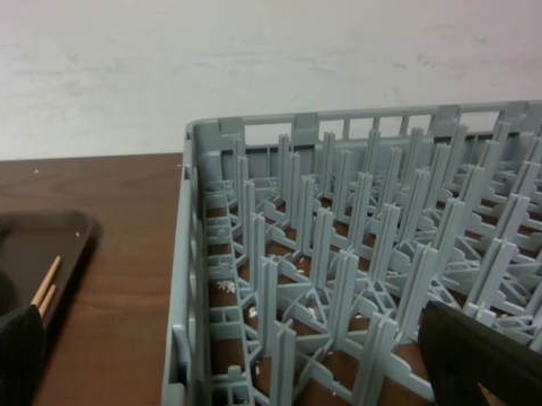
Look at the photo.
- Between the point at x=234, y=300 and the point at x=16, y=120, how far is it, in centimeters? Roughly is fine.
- I get 49 cm.
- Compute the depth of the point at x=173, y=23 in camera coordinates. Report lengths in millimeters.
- Estimated at 506 mm.
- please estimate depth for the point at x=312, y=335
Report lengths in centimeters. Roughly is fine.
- Roughly 28 cm.
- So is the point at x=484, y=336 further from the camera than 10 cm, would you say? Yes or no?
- No.
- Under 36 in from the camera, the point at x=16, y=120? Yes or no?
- Yes.
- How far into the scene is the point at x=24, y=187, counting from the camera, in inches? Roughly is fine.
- I'd say 20 in.
